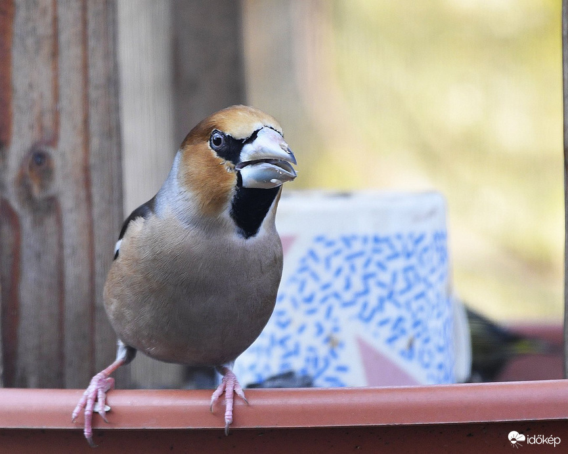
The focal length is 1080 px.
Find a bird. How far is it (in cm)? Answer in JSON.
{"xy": [200, 257], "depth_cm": 36.9}
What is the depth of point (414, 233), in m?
0.430
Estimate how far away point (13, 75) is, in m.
0.389
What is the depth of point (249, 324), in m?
0.373
